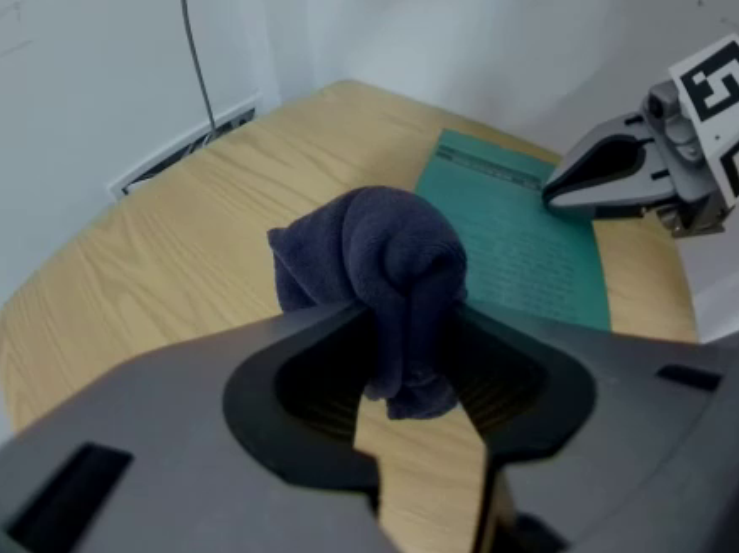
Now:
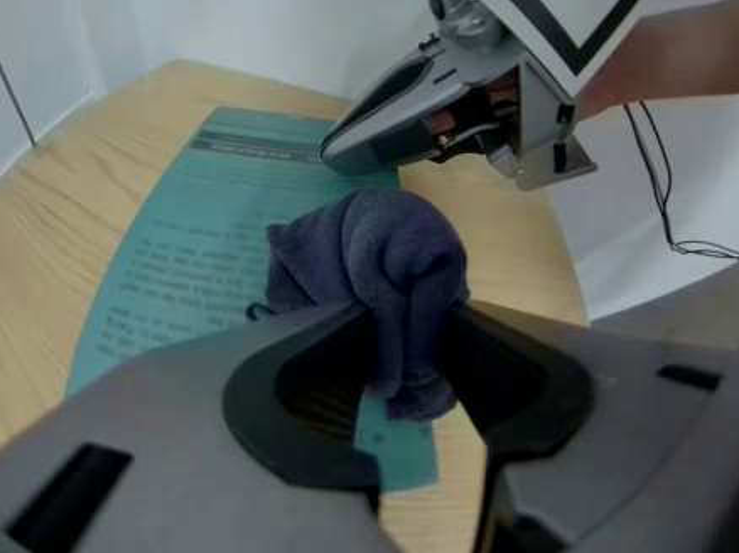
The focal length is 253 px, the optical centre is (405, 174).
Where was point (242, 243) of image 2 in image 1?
[500, 247]
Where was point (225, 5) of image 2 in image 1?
[409, 40]
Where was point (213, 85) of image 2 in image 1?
[394, 107]
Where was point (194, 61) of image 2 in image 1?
[366, 82]
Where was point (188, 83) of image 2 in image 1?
[369, 102]
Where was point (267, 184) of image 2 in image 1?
[501, 204]
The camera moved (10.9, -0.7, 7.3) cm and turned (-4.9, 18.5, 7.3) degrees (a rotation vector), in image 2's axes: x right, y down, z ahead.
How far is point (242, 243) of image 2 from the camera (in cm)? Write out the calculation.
Match in image 1: (500, 247)
Lens distortion: too large to triangulate
Depth ~ 12.9 cm
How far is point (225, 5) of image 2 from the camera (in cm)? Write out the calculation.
Match in image 1: (409, 40)
Lens distortion: too large to triangulate
Depth ~ 27.5 cm
